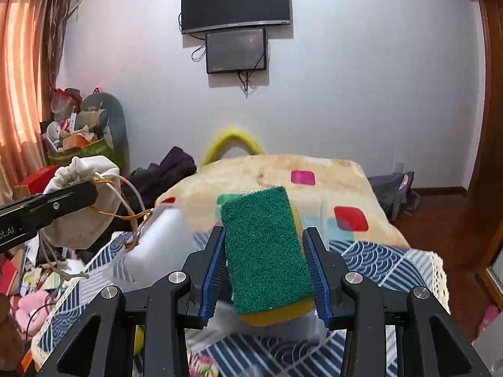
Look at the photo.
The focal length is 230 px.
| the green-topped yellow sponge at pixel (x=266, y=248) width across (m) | 0.035 |
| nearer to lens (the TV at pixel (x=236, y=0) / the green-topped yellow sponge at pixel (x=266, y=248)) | green-topped yellow sponge |
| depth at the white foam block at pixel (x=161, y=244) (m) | 0.267 |
